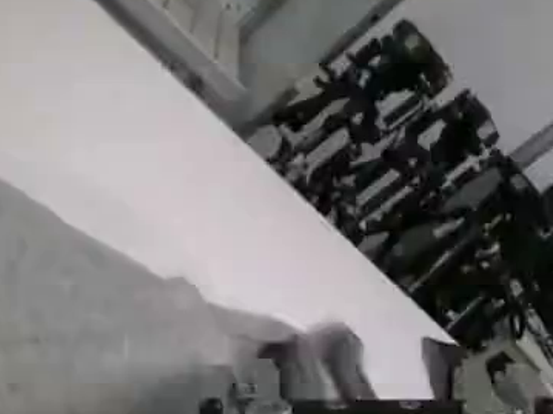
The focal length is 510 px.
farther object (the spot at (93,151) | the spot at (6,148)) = spot at (93,151)
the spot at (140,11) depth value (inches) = 33.5
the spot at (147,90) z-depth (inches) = 19.1
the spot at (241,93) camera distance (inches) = 37.5
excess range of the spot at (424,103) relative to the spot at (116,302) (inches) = 28.4
